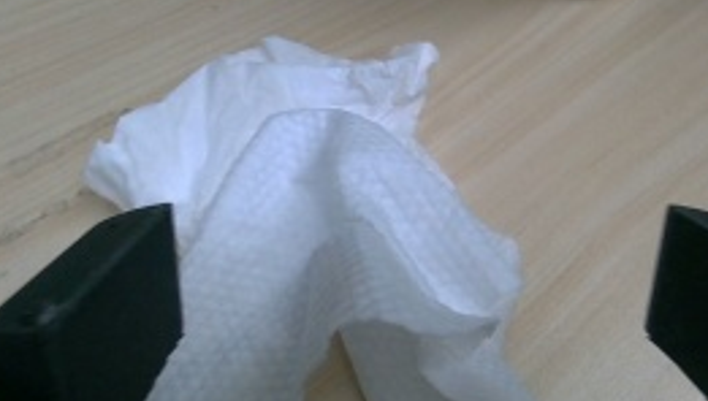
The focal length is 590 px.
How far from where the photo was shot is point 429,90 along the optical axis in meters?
0.225

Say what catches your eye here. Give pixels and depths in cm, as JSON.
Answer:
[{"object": "tissue", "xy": [318, 207], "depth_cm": 15.7}]

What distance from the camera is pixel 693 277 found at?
8.7 cm

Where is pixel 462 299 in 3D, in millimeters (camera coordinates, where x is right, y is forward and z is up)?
(27, 145, -24)

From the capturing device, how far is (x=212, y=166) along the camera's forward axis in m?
0.178

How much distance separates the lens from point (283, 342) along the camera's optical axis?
146 millimetres

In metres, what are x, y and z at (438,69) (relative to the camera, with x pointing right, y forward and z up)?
(0.033, 0.232, 0.052)

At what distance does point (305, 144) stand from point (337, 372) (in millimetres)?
63

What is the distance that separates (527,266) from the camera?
182 millimetres

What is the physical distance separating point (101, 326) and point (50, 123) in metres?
0.162

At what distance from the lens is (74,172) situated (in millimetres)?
196

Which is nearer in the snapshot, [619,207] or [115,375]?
[115,375]

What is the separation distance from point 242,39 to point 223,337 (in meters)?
0.134

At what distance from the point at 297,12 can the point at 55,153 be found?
0.365 feet

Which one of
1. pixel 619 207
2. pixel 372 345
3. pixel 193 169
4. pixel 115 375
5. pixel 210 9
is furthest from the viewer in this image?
pixel 210 9

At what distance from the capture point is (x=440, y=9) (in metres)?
0.254

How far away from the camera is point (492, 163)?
0.675 feet

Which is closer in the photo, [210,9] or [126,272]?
[126,272]
